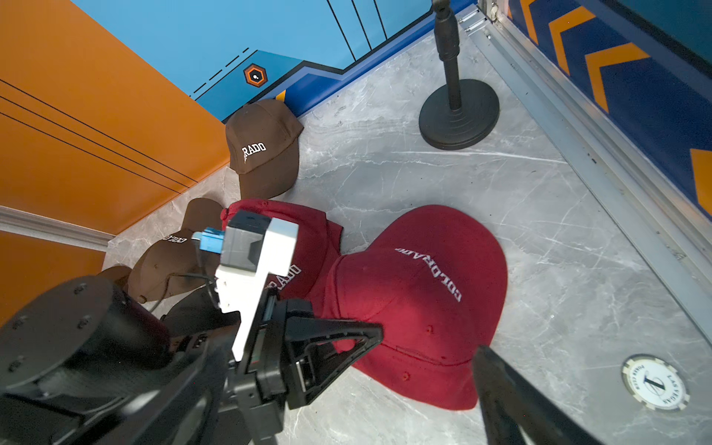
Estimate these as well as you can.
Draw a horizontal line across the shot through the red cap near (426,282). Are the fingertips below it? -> yes
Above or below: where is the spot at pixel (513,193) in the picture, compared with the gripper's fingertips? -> above
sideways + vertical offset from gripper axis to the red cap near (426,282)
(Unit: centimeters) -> right by 7.1; down by 6.5
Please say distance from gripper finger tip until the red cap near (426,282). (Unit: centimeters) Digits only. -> 15.4
